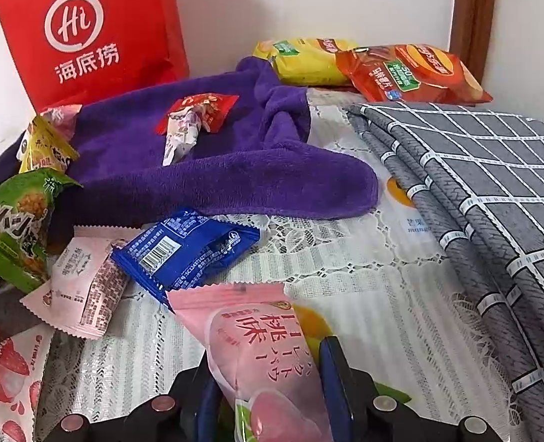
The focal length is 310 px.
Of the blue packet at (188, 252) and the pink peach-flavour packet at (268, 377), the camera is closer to the pink peach-flavour packet.
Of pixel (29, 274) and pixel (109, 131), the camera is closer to pixel (29, 274).
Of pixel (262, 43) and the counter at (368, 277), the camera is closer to the counter at (368, 277).
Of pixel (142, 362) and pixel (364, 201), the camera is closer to pixel (142, 362).
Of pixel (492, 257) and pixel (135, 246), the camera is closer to pixel (492, 257).
